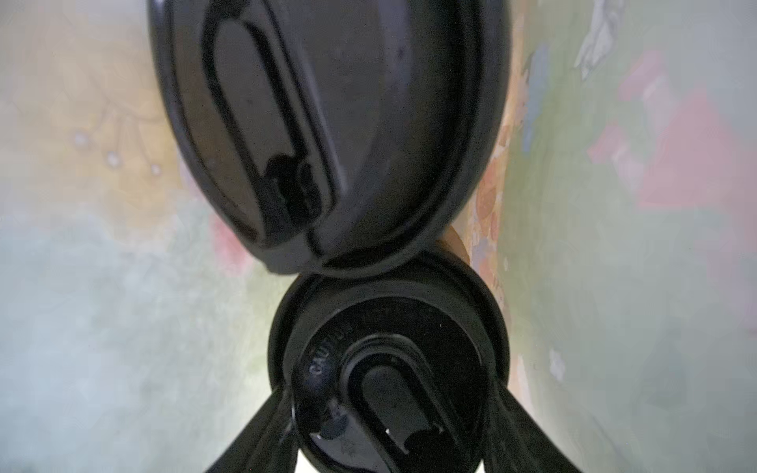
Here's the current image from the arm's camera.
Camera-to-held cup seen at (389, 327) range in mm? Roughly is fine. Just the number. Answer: 79
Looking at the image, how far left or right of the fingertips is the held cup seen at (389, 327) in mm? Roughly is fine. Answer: right: 1
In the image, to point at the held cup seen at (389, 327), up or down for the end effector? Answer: up
